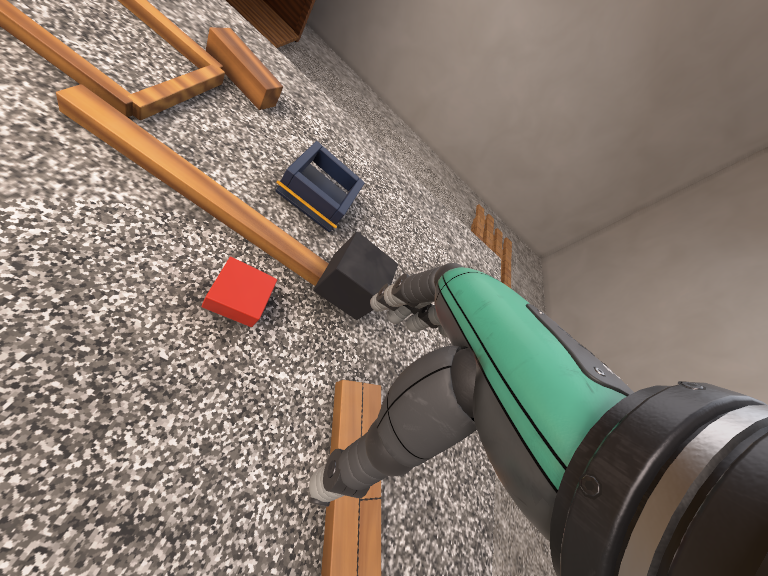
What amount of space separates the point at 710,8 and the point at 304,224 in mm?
2964

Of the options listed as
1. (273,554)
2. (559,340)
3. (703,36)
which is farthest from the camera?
(703,36)

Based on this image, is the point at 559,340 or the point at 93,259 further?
the point at 93,259

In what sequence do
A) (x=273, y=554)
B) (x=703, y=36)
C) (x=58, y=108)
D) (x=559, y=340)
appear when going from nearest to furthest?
1. (x=559, y=340)
2. (x=273, y=554)
3. (x=58, y=108)
4. (x=703, y=36)

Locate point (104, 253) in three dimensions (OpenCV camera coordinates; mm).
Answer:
(-332, -41, 356)

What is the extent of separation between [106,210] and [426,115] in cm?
283.3

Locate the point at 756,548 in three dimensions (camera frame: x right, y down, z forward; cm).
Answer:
(4.6, 3.2, 3.7)

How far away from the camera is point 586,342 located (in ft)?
7.965

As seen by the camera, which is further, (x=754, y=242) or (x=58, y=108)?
(x=754, y=242)

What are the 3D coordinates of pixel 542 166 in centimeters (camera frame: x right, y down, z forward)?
(144.8, -111.0, 273.5)

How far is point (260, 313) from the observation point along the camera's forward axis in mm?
381

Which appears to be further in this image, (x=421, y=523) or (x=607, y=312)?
(x=607, y=312)

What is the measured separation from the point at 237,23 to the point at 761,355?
272.2cm

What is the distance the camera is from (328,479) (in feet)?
0.435

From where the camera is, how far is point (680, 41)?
196.3cm

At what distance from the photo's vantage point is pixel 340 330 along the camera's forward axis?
508mm

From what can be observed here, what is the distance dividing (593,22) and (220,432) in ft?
9.897

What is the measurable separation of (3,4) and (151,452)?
583 millimetres

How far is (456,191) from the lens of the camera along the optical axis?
2.840 m

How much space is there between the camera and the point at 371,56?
248.6 cm

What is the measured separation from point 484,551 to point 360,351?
391 millimetres

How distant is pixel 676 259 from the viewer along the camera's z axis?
88.82 inches

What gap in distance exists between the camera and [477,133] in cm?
268.5
